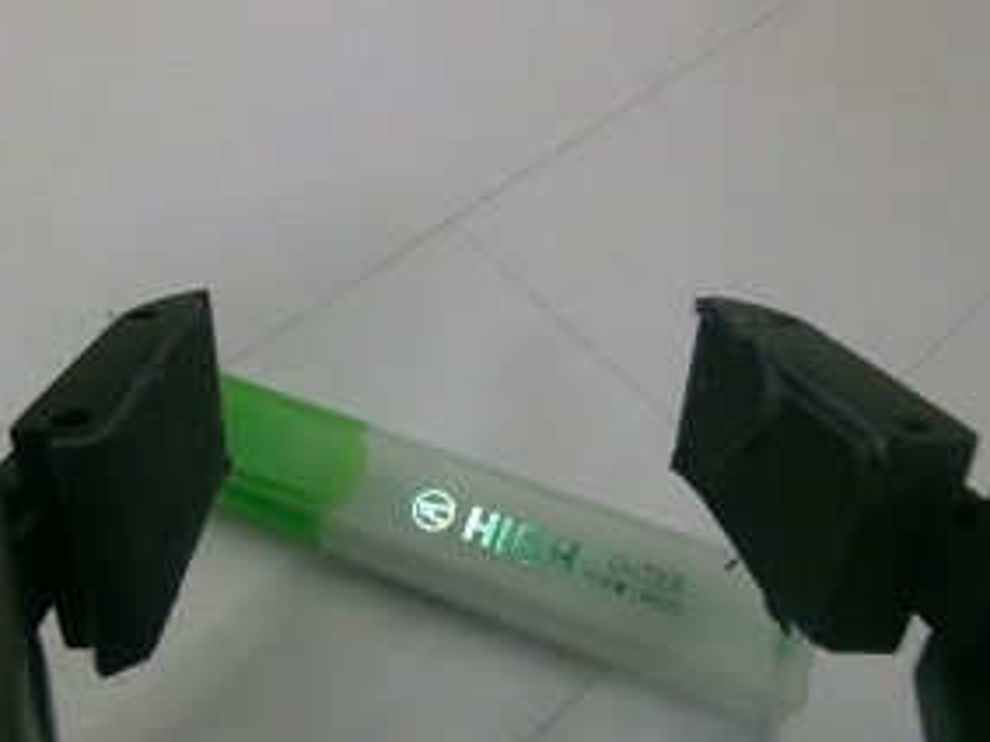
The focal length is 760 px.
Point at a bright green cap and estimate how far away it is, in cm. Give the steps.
Position in the image: (295, 446)
Edge pixels: (257, 520), (299, 402)
Apparent span = √((299 - 257)² + (520 - 402)²) = 125 px
Real span ≈ 2.3 cm
Distance = focal length × real span / apparent span = 760 × 2.3 / 125 = 14.0 cm
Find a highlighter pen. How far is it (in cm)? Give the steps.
Position in the image: (599, 582)
Edge pixels: (485, 615), (534, 484)
Apparent span = √((534 - 485)² + (615 - 484)²) = 140 px
Real span ≈ 2.4 cm
Distance = focal length × real span / apparent span = 760 × 2.4 / 140 = 13.0 cm
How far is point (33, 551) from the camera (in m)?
0.08
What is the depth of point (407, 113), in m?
0.20
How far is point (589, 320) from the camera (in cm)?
16.4
